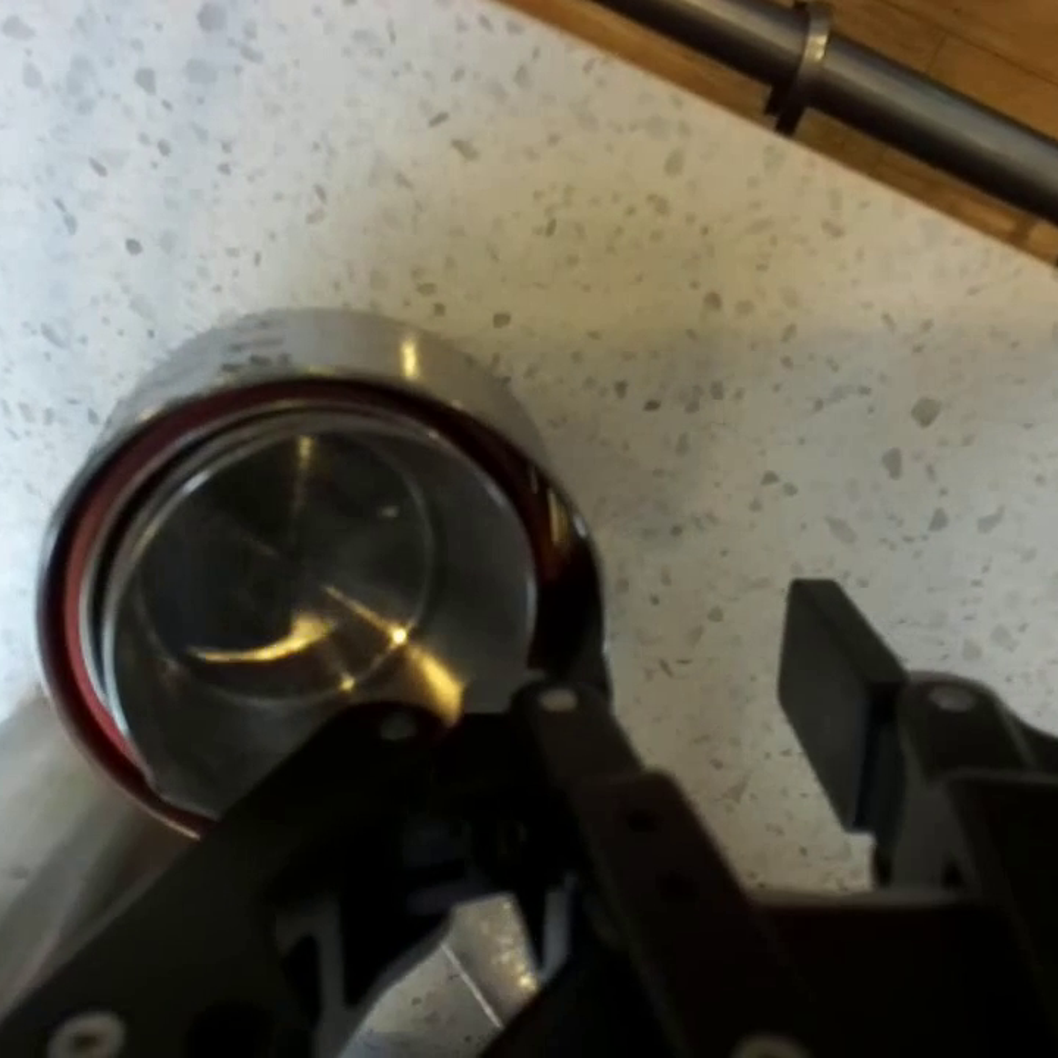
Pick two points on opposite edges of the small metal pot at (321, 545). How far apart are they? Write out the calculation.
True size ≈ 7.3 cm
Edge pixels: (40, 641), (543, 456)
Size in pixels = √((543 - 40)² + (641 - 456)²) = 536 px
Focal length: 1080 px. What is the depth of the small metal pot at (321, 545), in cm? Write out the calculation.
Distance = focal length × true size / size in pixels = 1080 × 7.3 / 536 = 14.7 cm
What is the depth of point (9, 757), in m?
0.203
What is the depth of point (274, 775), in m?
0.111
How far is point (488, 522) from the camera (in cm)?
15.1
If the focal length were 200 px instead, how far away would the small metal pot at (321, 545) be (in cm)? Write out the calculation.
Distance = focal length × true size / size in pixels = 200 × 7.3 / 536 = 2.7 cm
